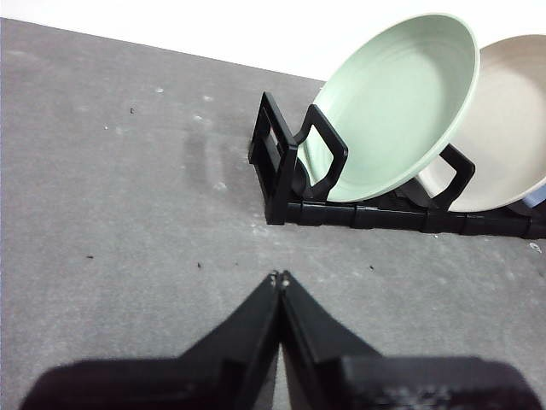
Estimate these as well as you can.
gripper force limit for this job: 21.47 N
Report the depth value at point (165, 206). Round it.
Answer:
Around 0.33 m.
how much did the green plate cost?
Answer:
can't tell from a photo
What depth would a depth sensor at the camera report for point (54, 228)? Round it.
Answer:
Around 0.28 m.
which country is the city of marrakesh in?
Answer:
morocco
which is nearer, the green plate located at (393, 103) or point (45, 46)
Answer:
The green plate located at (393, 103).
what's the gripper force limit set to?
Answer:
the gripper force limit is 21.47 N.
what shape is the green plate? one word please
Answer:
round
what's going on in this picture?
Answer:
a black rack holding a few pastel plates sits on a speckled grey surface, with dark gripper fingers showing at the bottom edge.
